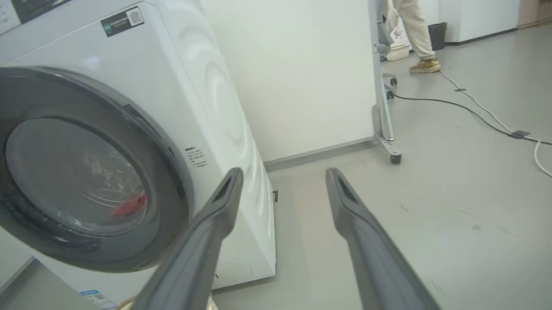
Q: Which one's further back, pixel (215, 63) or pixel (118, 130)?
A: pixel (215, 63)
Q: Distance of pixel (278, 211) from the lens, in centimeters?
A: approximately 83.3 centimetres
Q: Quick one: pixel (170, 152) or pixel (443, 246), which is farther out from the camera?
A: pixel (443, 246)
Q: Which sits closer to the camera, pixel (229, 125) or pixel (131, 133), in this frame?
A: pixel (131, 133)
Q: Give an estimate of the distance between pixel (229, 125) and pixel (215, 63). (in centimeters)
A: approximately 16.4 centimetres
